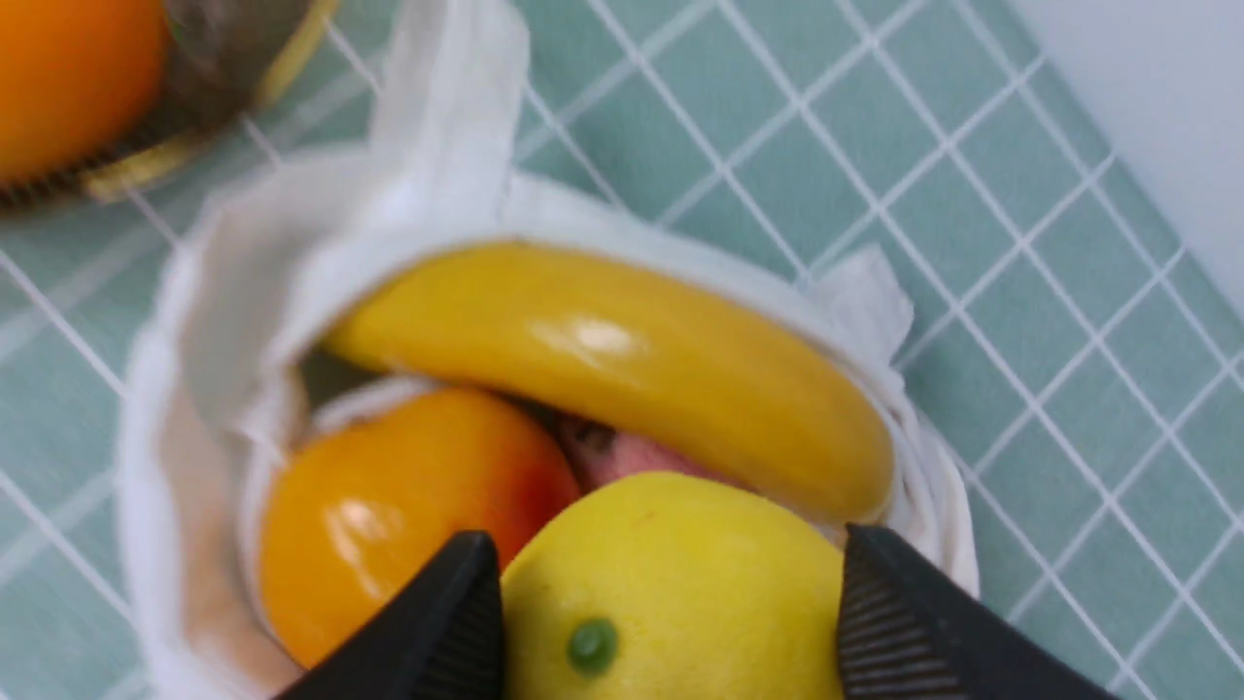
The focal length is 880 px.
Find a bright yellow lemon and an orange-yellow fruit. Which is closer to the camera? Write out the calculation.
Bright yellow lemon: pixel (672, 592), depth ≈ 10.1 cm
Orange-yellow fruit: pixel (398, 505), depth ≈ 18.8 cm
Comparison: 10.1 < 18.8
Closer to the camera: bright yellow lemon
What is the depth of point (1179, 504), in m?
0.36
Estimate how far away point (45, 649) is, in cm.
23.4
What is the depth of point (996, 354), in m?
0.34
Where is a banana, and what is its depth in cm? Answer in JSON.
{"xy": [622, 359], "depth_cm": 18.9}
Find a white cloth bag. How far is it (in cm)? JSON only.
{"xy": [194, 388], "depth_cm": 20.2}
